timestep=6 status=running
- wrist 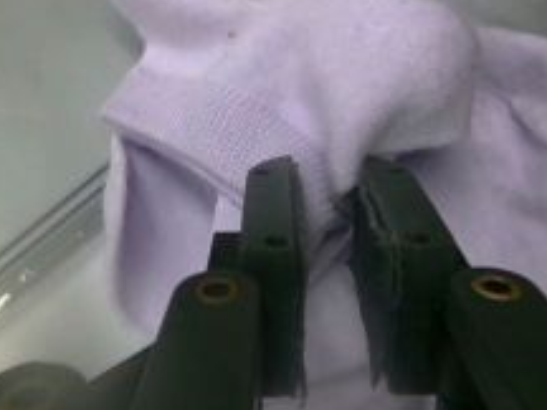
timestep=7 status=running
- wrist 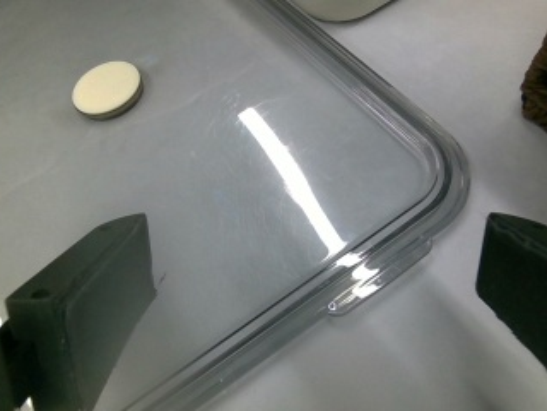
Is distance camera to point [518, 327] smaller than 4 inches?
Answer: yep
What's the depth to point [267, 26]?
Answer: approximately 7.6 inches
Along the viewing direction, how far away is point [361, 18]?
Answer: approximately 7.3 inches
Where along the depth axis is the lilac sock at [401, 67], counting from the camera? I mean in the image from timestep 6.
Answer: approximately 3.6 inches
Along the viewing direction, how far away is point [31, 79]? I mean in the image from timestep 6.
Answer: approximately 6.5 inches
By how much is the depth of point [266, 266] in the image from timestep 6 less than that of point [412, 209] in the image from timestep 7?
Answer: 2.3 inches
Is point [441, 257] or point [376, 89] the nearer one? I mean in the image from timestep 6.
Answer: point [441, 257]
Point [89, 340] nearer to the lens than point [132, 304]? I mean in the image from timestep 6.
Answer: nope
